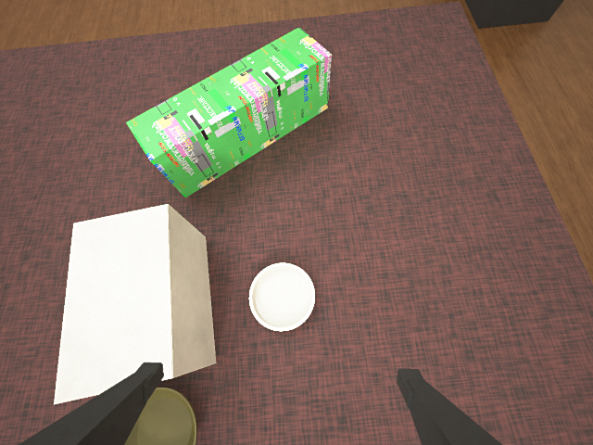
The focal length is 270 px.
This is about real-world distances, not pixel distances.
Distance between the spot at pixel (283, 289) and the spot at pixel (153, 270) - 5.6 in
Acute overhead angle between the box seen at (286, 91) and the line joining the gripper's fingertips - 38°
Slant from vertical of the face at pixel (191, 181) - 0°
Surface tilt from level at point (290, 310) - 0°
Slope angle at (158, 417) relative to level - 0°
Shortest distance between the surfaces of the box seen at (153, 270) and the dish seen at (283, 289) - 1.8 in
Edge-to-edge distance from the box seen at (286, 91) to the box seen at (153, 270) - 2.4 in
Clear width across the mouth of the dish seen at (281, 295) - 2.6 in
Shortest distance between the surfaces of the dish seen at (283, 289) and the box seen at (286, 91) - 5.8 in
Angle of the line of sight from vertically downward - 22°
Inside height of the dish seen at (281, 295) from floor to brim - 0.3 in
